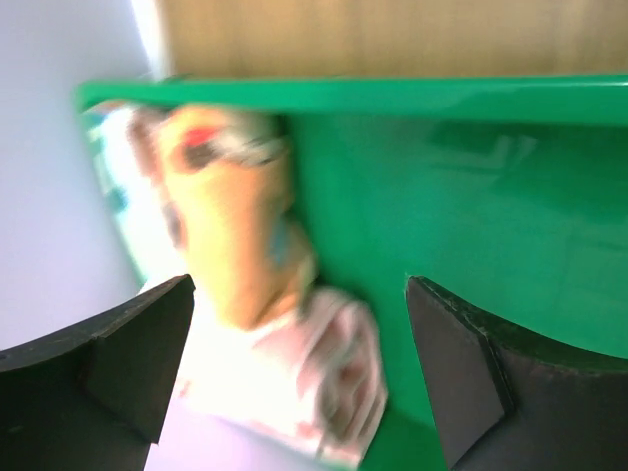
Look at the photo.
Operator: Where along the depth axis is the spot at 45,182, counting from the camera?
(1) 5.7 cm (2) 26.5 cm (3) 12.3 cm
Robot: 2
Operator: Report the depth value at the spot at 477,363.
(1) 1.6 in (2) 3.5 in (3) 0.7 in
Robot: 2
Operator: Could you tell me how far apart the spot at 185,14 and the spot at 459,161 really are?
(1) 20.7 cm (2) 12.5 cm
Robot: 1
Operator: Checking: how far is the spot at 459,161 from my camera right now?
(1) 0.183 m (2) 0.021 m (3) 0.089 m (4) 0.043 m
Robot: 1
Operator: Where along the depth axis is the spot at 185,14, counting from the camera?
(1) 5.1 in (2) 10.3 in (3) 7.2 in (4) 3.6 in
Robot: 2
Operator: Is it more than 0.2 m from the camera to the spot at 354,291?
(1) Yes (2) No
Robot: 1
